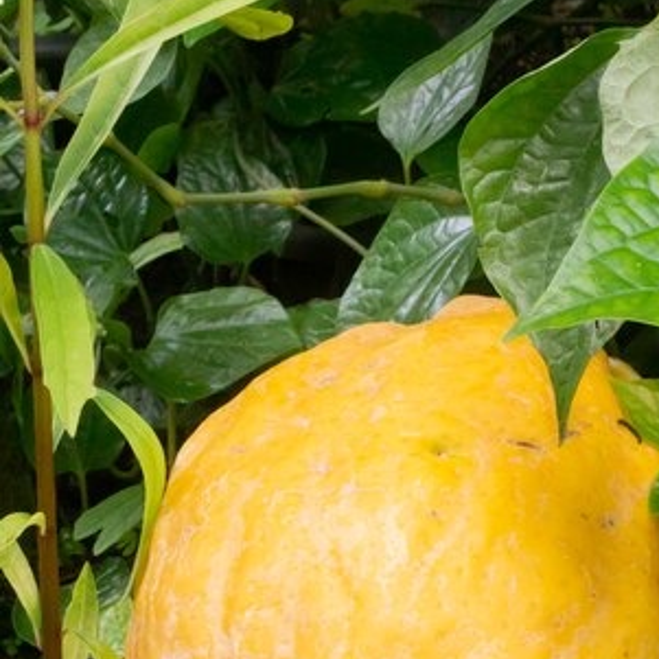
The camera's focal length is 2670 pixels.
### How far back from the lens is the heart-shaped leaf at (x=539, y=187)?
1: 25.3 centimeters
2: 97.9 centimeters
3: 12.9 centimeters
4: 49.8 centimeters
2

